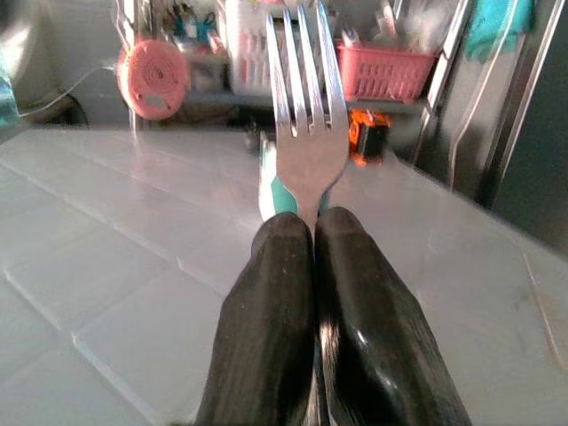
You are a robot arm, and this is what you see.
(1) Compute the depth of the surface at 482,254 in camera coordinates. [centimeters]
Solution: 41.4
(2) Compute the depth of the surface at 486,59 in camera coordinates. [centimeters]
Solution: 80.8
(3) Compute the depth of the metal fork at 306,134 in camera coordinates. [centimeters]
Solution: 11.5
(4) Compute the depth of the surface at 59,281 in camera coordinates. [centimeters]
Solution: 30.0
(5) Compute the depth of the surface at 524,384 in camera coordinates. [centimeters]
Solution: 24.8
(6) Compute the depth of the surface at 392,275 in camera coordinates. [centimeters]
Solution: 6.8
